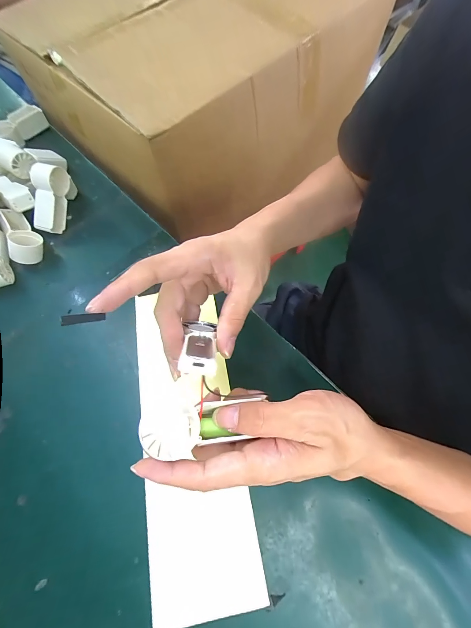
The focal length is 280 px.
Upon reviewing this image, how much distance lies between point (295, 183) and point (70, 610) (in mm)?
730

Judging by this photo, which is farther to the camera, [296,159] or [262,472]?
[296,159]

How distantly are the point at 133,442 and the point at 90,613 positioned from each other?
0.146m

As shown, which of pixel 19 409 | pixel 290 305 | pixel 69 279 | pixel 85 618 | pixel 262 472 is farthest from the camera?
pixel 290 305

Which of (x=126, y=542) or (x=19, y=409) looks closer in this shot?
(x=126, y=542)

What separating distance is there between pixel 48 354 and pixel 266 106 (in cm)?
48.0

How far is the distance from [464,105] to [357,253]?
0.172 m

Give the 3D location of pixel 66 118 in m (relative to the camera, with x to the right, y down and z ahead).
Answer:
(-0.337, -0.389, 0.563)

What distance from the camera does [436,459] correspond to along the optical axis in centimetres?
22.1

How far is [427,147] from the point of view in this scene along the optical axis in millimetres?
248

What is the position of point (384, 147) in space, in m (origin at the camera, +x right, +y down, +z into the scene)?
(0.150, -0.168, 0.286)

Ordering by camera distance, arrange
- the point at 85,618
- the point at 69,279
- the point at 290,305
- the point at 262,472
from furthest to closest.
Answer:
the point at 290,305 > the point at 69,279 > the point at 85,618 > the point at 262,472

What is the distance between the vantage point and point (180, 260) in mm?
207

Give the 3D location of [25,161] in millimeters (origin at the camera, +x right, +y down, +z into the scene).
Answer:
(-322, -233, 433)

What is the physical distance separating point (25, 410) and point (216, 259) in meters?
0.301

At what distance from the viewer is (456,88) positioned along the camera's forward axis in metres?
0.205

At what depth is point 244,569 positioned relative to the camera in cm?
29.0

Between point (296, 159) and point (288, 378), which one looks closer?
point (288, 378)

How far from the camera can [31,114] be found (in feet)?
1.726

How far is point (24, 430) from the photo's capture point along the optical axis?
323 mm

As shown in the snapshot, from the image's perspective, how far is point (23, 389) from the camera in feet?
1.132

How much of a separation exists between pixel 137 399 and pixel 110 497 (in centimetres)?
10.3

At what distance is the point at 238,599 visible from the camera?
27.3cm
